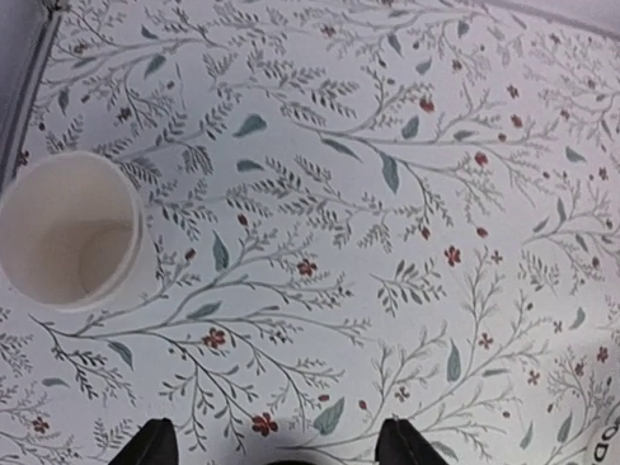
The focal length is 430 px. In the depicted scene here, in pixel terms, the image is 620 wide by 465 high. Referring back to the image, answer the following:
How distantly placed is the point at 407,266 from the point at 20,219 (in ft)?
0.94

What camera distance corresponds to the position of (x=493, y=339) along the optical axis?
1.131 ft

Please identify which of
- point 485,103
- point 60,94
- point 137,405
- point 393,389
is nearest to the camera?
point 137,405

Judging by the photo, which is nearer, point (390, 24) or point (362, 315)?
point (362, 315)

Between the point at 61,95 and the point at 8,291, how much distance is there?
0.19 metres

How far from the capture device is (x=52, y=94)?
355mm

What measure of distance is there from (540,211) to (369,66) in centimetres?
22.3

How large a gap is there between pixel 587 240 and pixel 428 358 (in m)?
0.22

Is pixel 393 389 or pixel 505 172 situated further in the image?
pixel 505 172

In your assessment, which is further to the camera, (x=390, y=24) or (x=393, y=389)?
(x=390, y=24)

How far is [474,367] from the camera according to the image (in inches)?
13.22

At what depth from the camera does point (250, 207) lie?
13.76 inches

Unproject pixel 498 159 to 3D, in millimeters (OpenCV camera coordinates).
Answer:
(187, -71, 397)

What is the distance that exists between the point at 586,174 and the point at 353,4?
31.9 centimetres

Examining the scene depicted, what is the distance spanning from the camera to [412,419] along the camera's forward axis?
1.041ft

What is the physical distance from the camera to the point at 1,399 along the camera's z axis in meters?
0.27

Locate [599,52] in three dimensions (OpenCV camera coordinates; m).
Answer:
(0.411, -0.246, 0.482)

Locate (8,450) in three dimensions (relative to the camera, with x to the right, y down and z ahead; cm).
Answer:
(-24.1, 18.1, 26.2)

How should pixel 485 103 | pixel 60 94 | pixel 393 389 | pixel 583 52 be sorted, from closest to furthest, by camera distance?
pixel 393 389
pixel 60 94
pixel 485 103
pixel 583 52

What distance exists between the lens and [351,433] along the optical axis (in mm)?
309

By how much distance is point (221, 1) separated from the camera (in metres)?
0.41

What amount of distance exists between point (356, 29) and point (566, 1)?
13.38 inches

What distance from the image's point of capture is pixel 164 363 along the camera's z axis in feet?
1.00
